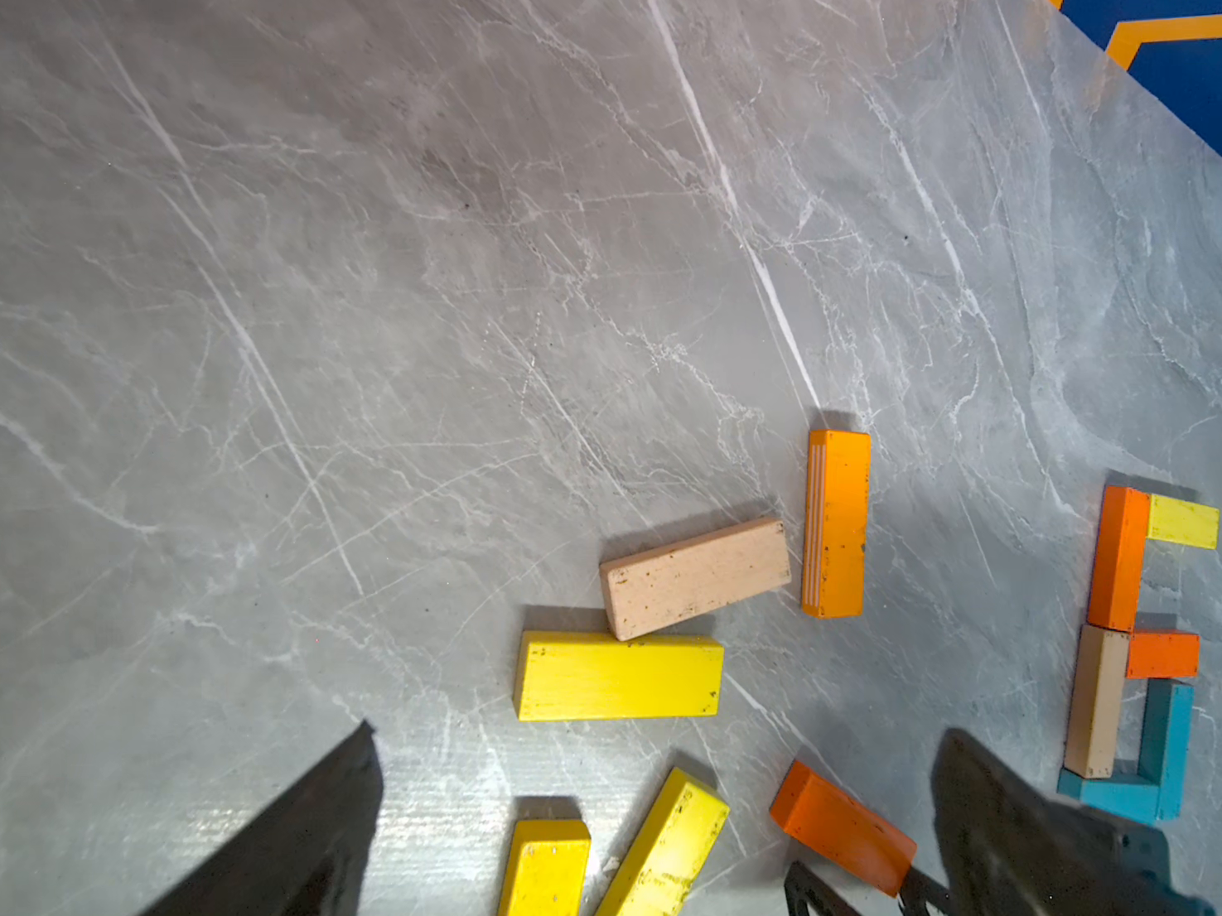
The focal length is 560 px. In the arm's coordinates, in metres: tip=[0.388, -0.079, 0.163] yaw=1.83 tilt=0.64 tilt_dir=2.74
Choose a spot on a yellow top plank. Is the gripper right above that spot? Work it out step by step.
Yellow top plank: at (681, 830)
Spot straight below the gripper: (515, 586)
Offset right in the picture ≈ 0.071 m
Offset up in the picture ≈ -0.105 m
Picture right, in the arm's axes = (cos(yaw), sin(yaw)) = (cos(1.83), sin(1.83)) = (-0.256, 0.967)
Picture up, in the arm's axes = (-sin(yaw), cos(yaw)) = (-0.967, -0.256)
Move = offset right × picture right + offset up × picture up = 0.071 × (-0.256, 0.967) + (-0.105) × (-0.967, -0.256) = (0.083, 0.096) m
Target = tip + move = (0.388, -0.079) + (0.083, 0.096) = (0.471, 0.017) m
Distance to move = √(0.083² + 0.096²) = 0.127 m
Lined up (within 0.02 m)? 0.127 ≥ 0.02, so no
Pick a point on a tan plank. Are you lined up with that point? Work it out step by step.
Tan plank: at (664, 585)
Spot straight below the gripper: (515, 586)
Offset right in the picture ≈ 0.062 m
Offset up in the picture ≈ -0.002 m
Picture right, in the arm's axes = (cos(yaw), sin(yaw)) = (cos(1.83), sin(1.83)) = (-0.256, 0.967)
Picture up, in the arm's axes = (-sin(yaw), cos(yaw)) = (-0.967, -0.256)
Move = offset right × picture right + offset up × picture up = 0.062 × (-0.256, 0.967) + (-0.002) × (-0.967, -0.256) = (-0.014, 0.060) m
Target = tip + move = (0.388, -0.079) + (-0.014, 0.060) = (0.374, -0.019) m
Distance to move = √((-0.014)² + 0.060²) = 0.062 m
Lined up (within 0.02 m)? 0.062 ≥ 0.02, so no
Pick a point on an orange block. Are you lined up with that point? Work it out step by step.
Orange block: at (824, 819)
Spot straight below the gripper: (515, 586)
Offset right in the picture ≈ 0.148 m
Offset up in the picture ≈ -0.118 m
Picture right, in the arm's axes = (cos(yaw), sin(yaw)) = (cos(1.83), sin(1.83)) = (-0.256, 0.967)
Picture up, in the arm's axes = (-sin(yaw), cos(yaw)) = (-0.967, -0.256)
Move = offset right × picture right + offset up × picture up = 0.148 × (-0.256, 0.967) + (-0.118) × (-0.967, -0.256) = (0.076, 0.173) m
Target = tip + move = (0.388, -0.079) + (0.076, 0.173) = (0.464, 0.094) m
Distance to move = √(0.076² + 0.173²) = 0.189 m
Lined up (within 0.02 m)? 0.189 ≥ 0.02, so no
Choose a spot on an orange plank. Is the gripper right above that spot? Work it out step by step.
Orange plank: at (1122, 526)
Spot straight below the gripper: (515, 586)
Offset right in the picture ≈ 0.394 m
Offset up in the picture ≈ 0.005 m
Picture right, in the arm's axes = (cos(yaw), sin(yaw)) = (cos(1.83), sin(1.83)) = (-0.256, 0.967)
Picture up, in the arm's axes = (-sin(yaw), cos(yaw)) = (-0.967, -0.256)
Move = offset right × picture right + offset up × picture up = 0.394 × (-0.256, 0.967) + 0.005 × (-0.967, -0.256) = (-0.106, 0.380) m
Target = tip + move = (0.388, -0.079) + (-0.106, 0.380) = (0.282, 0.301) m
Distance to move = √((-0.106)² + 0.380²) = 0.395 m
Lined up (within 0.02 m)? 0.395 ≥ 0.02, so no
